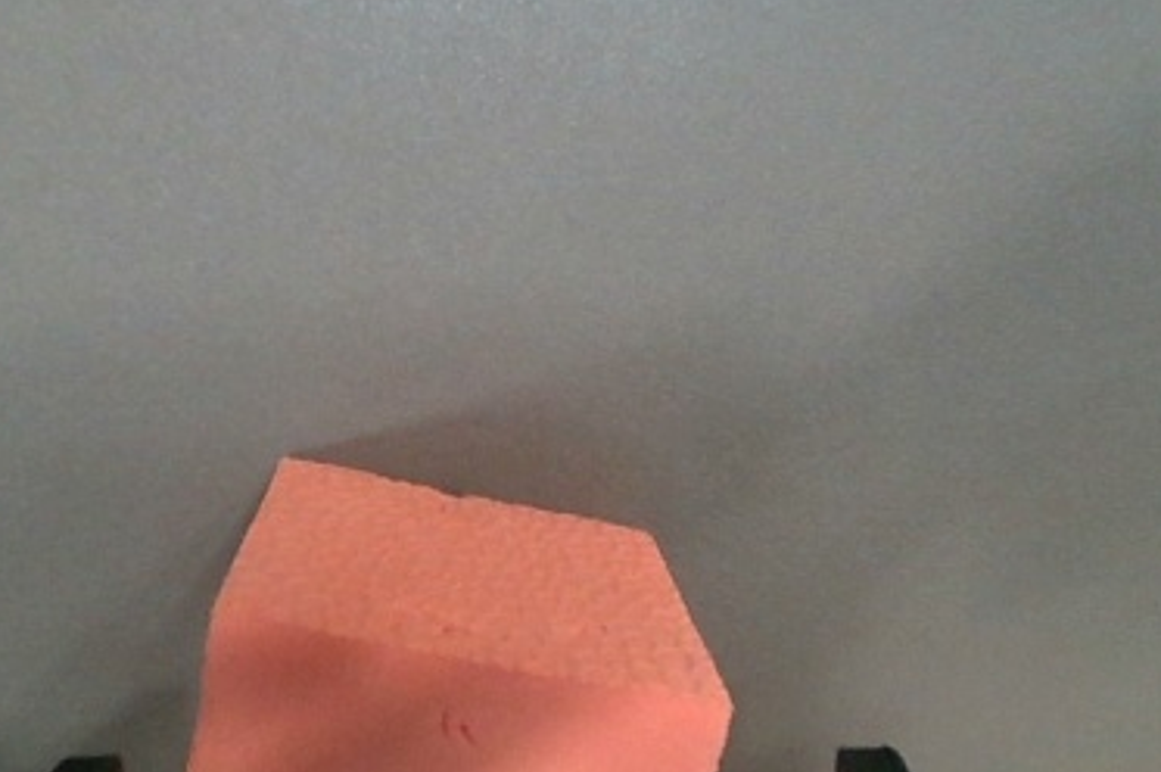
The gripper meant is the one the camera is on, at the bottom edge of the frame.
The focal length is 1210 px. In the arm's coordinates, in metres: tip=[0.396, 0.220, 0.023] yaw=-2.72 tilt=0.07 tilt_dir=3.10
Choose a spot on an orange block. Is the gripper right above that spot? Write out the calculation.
Orange block: pixel (465, 720)
Going straight down, the gripper lands at: (484, 767)
Offset right in the picture ≈ -0.002 m
Offset up in the picture ≈ 0.022 m
Picture right, in the arm's axes = (cos(yaw), sin(yaw)) = (cos(-2.72), sin(-2.72)) = (-0.912, -0.409)
Picture up, in the arm's axes = (-sin(yaw), cos(yaw)) = (0.409, -0.912)
Move = offset right * picture right + offset up * picture up = -0.002 * (-0.912, -0.409) + 0.022 * (0.409, -0.912) = (0.011, -0.019) m
Goal = tip + move = (0.396, 0.220) + (0.011, -0.019) = (0.407, 0.201) m
Distance to move = sqrt(0.011^2 + (-0.019)^2) = 0.022 m
Lined up (within 0.02 m)? 0.022 >= 0.02, so no
